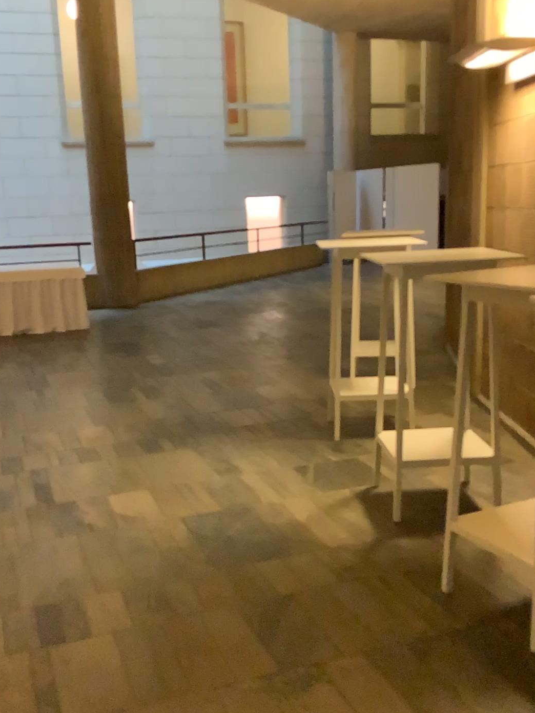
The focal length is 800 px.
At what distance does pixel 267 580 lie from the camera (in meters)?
3.11

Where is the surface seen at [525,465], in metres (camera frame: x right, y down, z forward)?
(1.22, 0.52, 3.82)

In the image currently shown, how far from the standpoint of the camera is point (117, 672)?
2512 mm

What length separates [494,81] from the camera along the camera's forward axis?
5034mm

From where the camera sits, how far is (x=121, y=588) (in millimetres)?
3076

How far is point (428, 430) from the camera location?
13.1ft

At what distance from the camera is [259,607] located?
9.53ft

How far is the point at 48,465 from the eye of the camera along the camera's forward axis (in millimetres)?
4524

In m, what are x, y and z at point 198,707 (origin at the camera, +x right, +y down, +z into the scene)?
(-0.20, 1.03, 2.33)

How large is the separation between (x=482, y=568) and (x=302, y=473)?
154 cm

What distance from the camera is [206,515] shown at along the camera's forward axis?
3769 millimetres

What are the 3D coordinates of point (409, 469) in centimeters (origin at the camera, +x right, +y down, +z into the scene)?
(67, 53, 377)

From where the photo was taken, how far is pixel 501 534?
279cm
